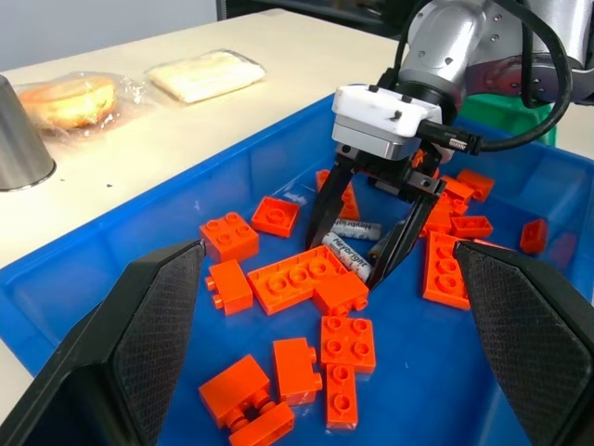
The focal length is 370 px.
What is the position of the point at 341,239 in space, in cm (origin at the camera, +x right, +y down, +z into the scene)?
(3.2, 1.0, 26.3)

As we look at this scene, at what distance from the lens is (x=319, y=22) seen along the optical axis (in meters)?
0.78

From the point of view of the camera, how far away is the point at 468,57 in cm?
22.6

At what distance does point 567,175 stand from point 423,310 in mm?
180

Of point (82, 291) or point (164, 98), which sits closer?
point (82, 291)

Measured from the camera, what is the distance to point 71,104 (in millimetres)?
354

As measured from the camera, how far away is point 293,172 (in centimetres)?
32.4

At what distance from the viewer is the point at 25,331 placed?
0.15m

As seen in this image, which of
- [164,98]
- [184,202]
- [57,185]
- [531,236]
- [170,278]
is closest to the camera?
[170,278]

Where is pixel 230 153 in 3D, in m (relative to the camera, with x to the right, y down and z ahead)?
(-0.046, -0.050, 0.253)

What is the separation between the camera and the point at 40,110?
349 mm

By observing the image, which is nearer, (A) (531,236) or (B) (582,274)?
(B) (582,274)

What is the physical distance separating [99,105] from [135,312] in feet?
1.24

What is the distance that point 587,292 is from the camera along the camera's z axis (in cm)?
18.2

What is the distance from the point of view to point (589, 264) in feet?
0.65

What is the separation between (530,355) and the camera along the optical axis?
69mm

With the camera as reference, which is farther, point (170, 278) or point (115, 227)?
point (115, 227)

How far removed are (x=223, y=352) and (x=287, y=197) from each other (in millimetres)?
146

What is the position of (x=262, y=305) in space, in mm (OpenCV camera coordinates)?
(-21, 49, 222)

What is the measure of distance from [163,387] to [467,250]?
0.262ft

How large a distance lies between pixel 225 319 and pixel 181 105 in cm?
32.5

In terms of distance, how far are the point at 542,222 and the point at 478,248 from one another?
24.1cm

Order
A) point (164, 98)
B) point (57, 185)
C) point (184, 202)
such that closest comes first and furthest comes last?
point (184, 202) < point (57, 185) < point (164, 98)
